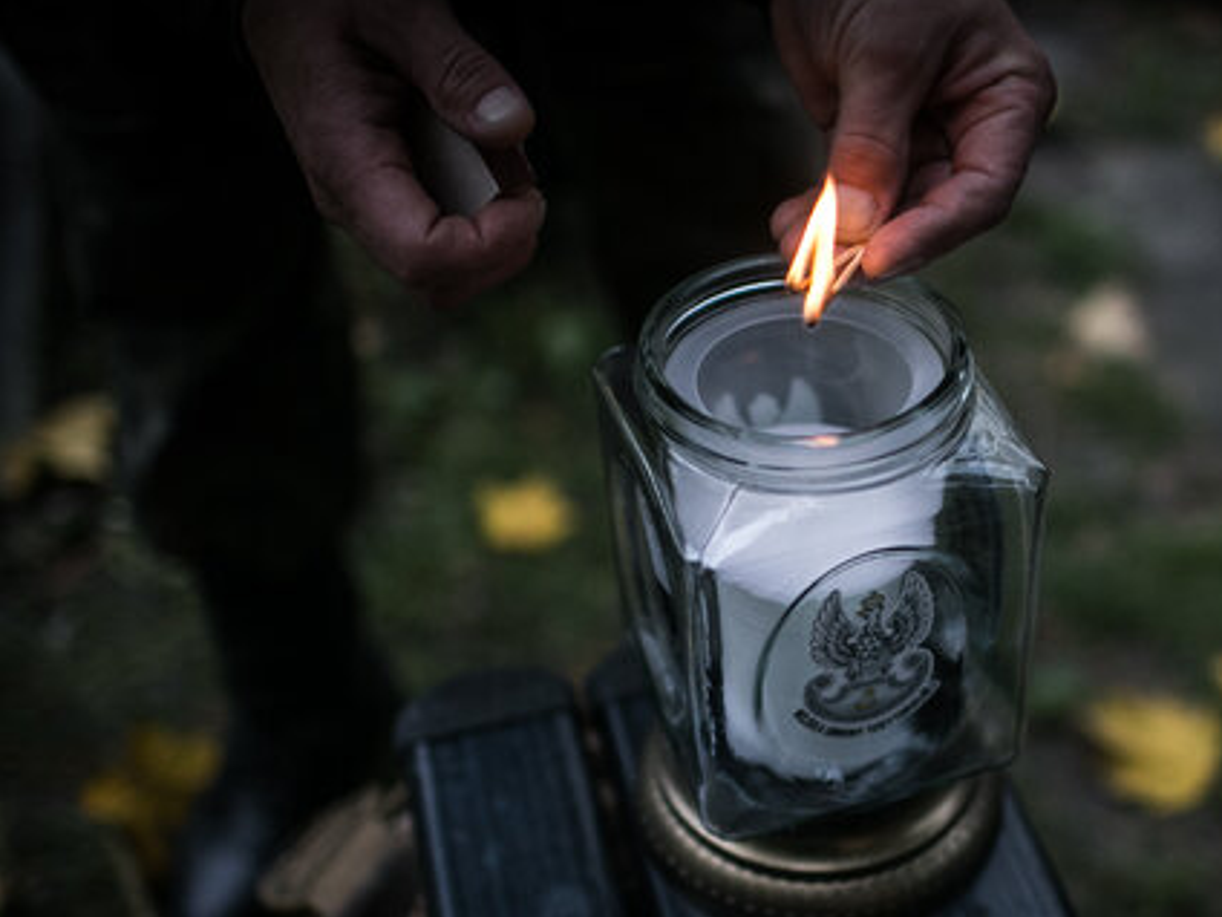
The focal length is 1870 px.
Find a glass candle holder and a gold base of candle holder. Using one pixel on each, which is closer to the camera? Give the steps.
Glass candle holder: at (822, 546), depth ~ 51.2 cm
Gold base of candle holder: at (819, 855), depth ~ 58.1 cm
Compare the depths: 51.2 < 58.1
Closer to the camera: glass candle holder
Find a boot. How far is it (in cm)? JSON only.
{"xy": [278, 736], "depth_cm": 91.8}
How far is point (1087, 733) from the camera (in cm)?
100.5
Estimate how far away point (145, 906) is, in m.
0.92
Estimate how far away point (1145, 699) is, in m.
1.02
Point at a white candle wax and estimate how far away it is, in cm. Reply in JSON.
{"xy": [811, 540], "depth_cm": 51.1}
